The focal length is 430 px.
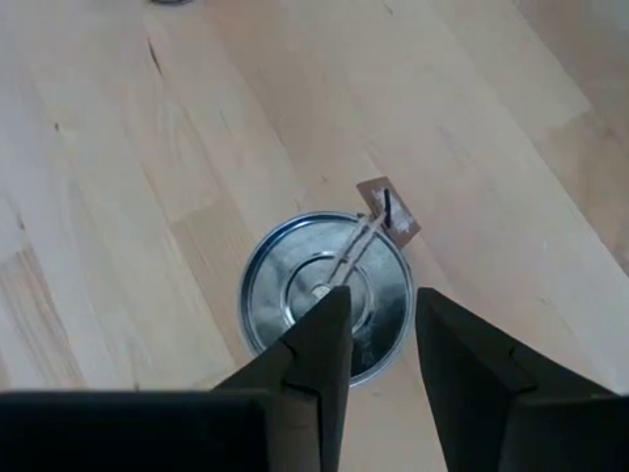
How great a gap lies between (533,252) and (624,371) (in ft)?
0.28

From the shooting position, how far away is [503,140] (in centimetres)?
26.8

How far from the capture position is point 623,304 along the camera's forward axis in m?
0.24

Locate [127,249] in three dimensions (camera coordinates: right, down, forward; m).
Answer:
(-0.127, 0.009, 0.301)

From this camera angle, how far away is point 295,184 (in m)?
0.29

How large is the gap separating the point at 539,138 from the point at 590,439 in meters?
0.27

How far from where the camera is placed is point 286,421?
0.130ft

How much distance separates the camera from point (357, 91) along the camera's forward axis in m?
0.29

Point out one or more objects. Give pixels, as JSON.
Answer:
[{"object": "silver-lidded jar", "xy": [324, 291]}]

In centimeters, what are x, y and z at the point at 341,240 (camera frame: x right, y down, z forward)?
(1.2, 0.2, 18.5)

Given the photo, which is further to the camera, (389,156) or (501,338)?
(389,156)

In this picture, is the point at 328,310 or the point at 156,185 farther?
the point at 156,185

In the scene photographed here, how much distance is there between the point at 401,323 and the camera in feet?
0.58

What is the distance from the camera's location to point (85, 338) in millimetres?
294

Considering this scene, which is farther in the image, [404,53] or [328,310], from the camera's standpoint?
[404,53]

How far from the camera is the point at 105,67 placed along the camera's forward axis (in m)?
0.33

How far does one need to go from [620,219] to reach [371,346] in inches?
7.36

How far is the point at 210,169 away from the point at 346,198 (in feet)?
0.32
